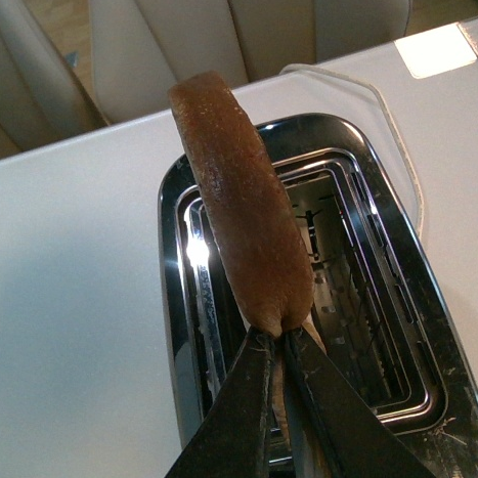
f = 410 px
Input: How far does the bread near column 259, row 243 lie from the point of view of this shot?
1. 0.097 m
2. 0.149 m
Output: 1
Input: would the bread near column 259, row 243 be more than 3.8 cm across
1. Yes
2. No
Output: 2
